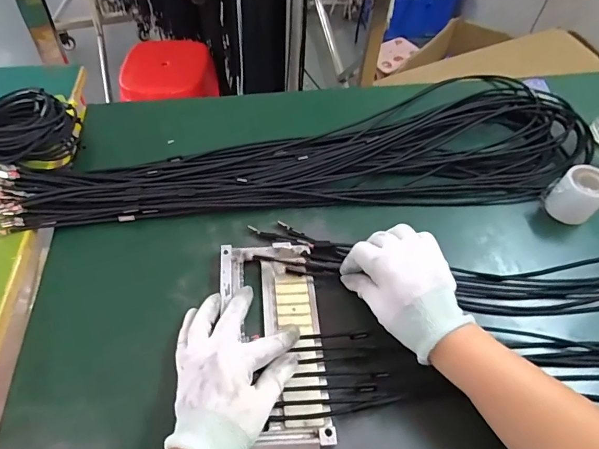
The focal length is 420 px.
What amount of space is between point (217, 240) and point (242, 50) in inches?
29.20

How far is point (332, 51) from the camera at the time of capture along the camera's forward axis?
1.540 meters

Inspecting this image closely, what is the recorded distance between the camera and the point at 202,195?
504 mm

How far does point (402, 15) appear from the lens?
1825 mm

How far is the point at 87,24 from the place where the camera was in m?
1.805

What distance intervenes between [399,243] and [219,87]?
1110mm

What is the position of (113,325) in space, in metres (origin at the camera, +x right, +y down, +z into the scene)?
(-0.190, 0.103, 0.411)

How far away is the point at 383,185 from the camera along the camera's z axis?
1.773 feet

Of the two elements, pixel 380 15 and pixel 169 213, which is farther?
pixel 380 15

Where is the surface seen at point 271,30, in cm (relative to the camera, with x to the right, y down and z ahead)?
(-6.2, -42.1, 89.6)

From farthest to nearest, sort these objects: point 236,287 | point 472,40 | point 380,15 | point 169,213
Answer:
point 472,40
point 380,15
point 169,213
point 236,287

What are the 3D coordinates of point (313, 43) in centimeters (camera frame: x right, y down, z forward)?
(5.7, -77.7, 179.2)

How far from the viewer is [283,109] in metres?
0.674

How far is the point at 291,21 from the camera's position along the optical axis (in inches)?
33.97

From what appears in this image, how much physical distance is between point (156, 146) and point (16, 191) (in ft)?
0.815

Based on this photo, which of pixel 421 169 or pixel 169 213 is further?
pixel 421 169

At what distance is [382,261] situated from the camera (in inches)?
15.51

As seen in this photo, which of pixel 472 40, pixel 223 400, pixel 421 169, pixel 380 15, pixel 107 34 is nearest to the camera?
pixel 223 400

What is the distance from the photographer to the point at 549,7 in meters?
1.467

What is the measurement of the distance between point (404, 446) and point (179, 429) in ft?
0.638

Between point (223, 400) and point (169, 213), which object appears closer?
point (223, 400)

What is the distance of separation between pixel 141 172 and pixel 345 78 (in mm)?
1089

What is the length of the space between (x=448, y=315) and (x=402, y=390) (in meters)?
0.083
